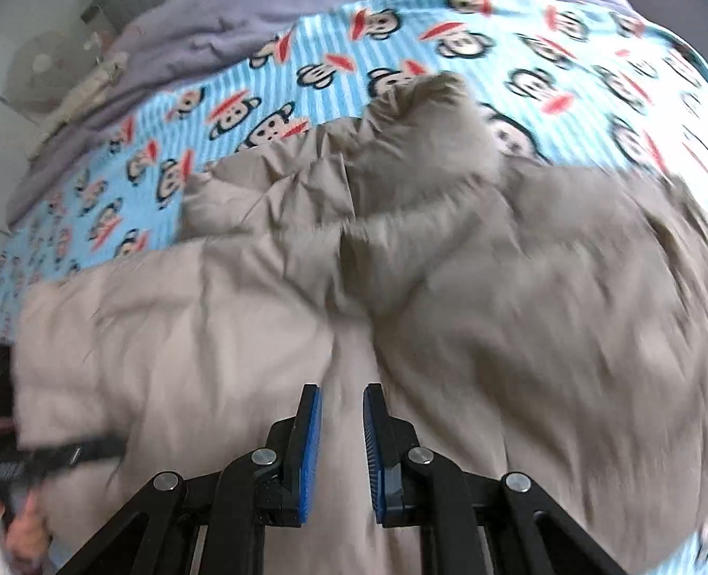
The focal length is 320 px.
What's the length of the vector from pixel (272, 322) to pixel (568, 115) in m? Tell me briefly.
Estimated: 0.292 metres.
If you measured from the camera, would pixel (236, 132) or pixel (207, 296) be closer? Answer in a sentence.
It's pixel (207, 296).
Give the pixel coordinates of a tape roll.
I don't see any tape roll in this image.
